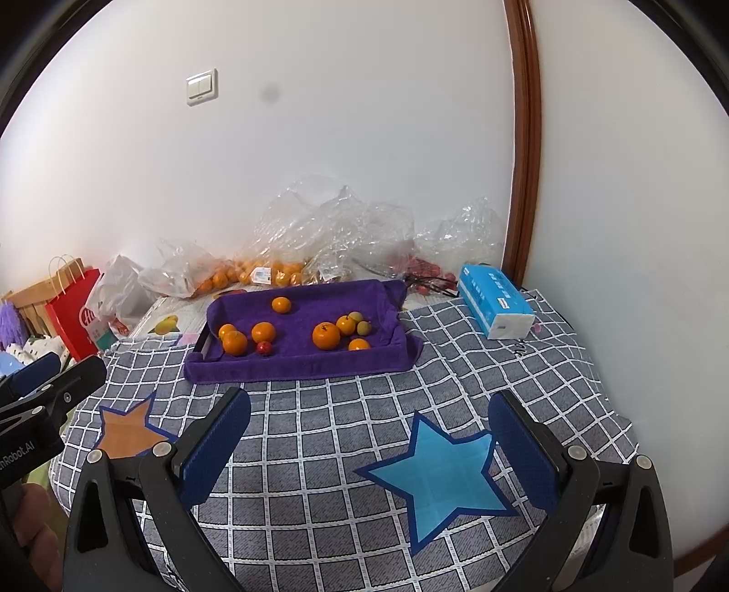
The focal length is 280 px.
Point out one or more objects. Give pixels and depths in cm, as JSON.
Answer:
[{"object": "checked cloth", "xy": [342, 456], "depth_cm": 27.9}]

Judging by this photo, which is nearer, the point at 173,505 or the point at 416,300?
the point at 173,505

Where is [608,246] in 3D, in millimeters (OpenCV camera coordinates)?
(451, -122, 378)

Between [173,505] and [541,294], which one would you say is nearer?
[173,505]

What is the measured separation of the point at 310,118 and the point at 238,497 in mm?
699

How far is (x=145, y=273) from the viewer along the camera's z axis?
409 millimetres

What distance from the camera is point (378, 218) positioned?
18.38 inches

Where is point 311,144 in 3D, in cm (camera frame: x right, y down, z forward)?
(-13.3, -38.1, 55.1)

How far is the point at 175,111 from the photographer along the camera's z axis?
1.455ft

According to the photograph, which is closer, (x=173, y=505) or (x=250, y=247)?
(x=173, y=505)

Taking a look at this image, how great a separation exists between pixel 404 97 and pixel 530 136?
322mm

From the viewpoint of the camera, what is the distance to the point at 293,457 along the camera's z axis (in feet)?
0.900

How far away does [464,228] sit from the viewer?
1.947 ft

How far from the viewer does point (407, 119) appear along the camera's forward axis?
532 millimetres

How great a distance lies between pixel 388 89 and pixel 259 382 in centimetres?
65.0

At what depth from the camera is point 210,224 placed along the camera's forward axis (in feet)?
2.041

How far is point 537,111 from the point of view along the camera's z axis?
18.21 inches

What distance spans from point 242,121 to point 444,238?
56.0cm
